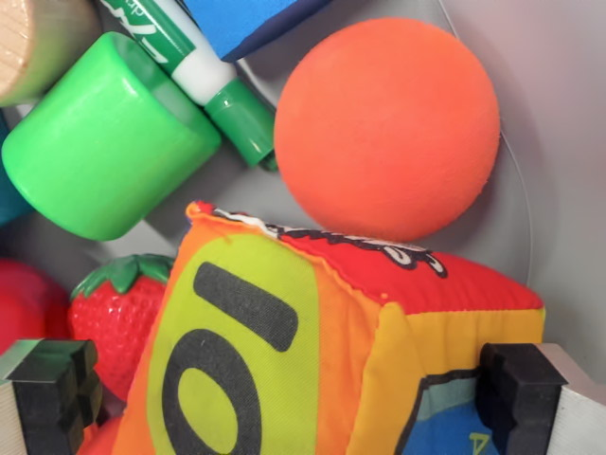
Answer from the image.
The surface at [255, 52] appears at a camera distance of 6 in.
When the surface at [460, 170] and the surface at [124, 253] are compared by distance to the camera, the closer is the surface at [460, 170].
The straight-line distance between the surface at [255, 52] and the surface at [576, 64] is 4 in.
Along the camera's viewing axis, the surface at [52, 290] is 6 in out.
